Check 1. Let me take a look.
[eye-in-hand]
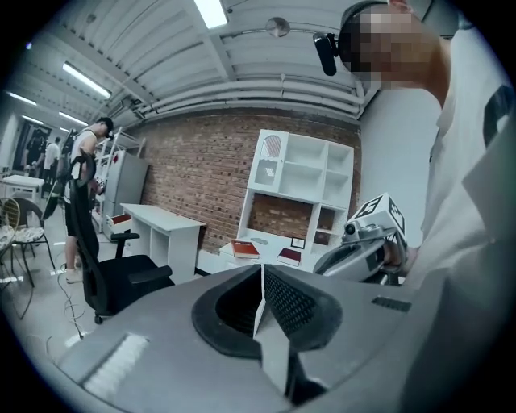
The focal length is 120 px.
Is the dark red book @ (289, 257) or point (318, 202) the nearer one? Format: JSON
{"value": "dark red book @ (289, 257)"}
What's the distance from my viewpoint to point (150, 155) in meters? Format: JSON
{"value_m": 1.8}
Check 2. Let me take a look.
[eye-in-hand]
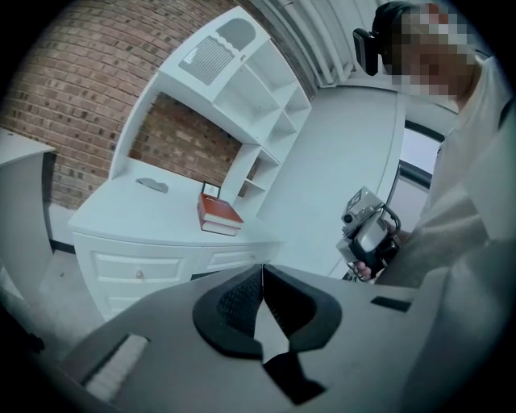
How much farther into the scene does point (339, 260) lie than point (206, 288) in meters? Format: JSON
{"value_m": 0.8}
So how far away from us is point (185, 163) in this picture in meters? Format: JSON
{"value_m": 0.8}
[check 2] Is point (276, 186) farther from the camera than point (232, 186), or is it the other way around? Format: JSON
{"value": "point (276, 186)"}
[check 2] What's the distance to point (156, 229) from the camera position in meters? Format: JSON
{"value_m": 0.3}
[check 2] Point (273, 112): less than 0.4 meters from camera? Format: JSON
{"value": false}
